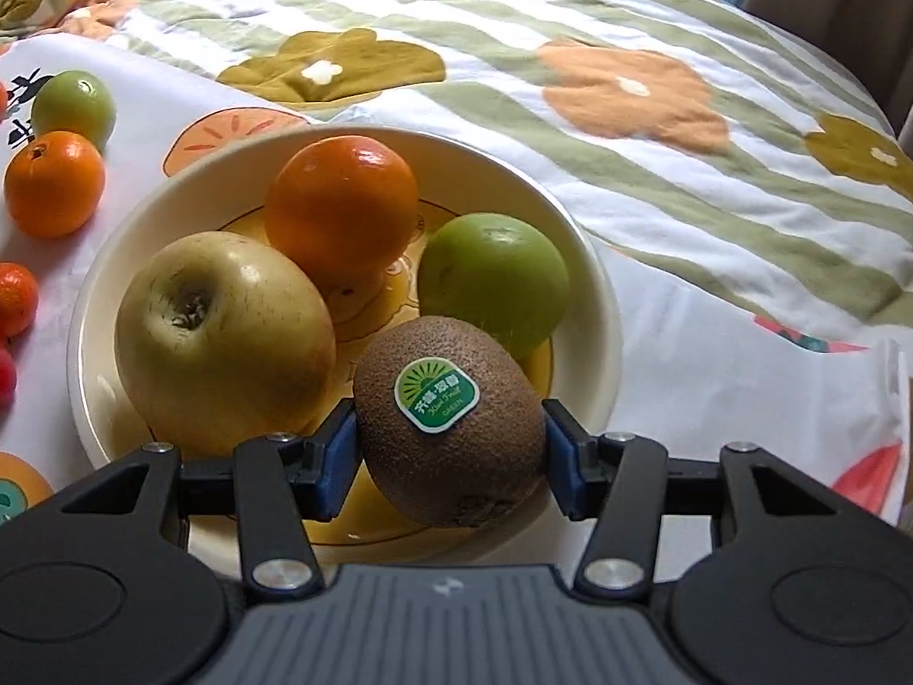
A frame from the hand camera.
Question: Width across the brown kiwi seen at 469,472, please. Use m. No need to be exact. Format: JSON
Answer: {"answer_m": 0.04}

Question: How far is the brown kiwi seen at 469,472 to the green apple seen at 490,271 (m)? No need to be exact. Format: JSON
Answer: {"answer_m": 0.08}

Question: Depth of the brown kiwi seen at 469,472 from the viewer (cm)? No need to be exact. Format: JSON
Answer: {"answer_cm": 12}

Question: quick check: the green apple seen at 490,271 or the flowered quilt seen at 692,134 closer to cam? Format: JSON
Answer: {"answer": "green apple"}

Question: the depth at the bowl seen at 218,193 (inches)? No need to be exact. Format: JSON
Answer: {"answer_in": 9}

